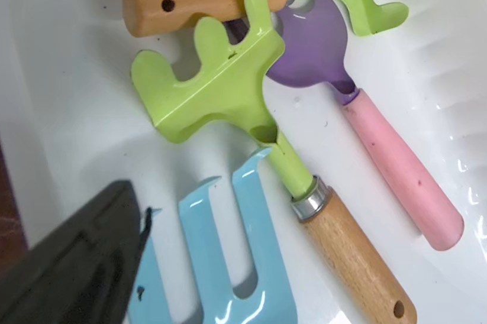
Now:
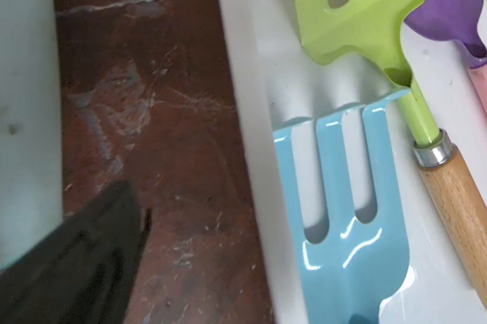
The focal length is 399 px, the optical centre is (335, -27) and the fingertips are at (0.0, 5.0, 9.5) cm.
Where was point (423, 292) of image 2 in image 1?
out of view
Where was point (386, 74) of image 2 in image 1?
[252, 135]
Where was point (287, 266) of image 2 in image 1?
out of view
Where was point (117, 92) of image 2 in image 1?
out of view
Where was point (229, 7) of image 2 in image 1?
[9, 129]
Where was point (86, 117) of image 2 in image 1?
out of view
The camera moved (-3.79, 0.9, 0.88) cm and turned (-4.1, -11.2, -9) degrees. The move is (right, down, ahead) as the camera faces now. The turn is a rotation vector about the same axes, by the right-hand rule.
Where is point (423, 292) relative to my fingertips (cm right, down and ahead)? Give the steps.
In image 1: out of view, so can't triangulate
Estimated depth: about 20.2 cm
Right of the camera: about 4.5 cm
Down from the camera: about 15.2 cm
From the fingertips = (right, down, depth) - fingertips = (4.5, 15.2, 20.2) - (0.0, 5.0, 9.5) = (4.5, 10.2, 10.7) cm
Would the fingertips close on that exact spot? no
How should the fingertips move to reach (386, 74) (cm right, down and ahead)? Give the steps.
In image 1: (252, 135)
Lens distortion: small
With the camera's turn undone = (252, 135) rotated by (4.1, 11.2, 9) degrees = (311, 91)
Disparity in x = 311 - 386 = -75 px
Pixels from centre = 311 - 335 = -24 px
Depth = (focal length * move right - pixels from centre * move ahead) / disparity = (399 * (-3.79) - (-24) * 0.88) / (-75) = (-1512.21 - (-21.12)) / (-75) = -1491.09 / (-75) = 19.9 cm
Right of the camera: about 2.5 cm
Down from the camera: about 4.7 cm
From the fingertips = (right, down, depth) - fingertips = (2.5, 4.7, 19.9) - (0.0, 5.0, 9.5) = (2.5, -0.3, 10.4) cm
Would the fingertips close on that exact spot? no
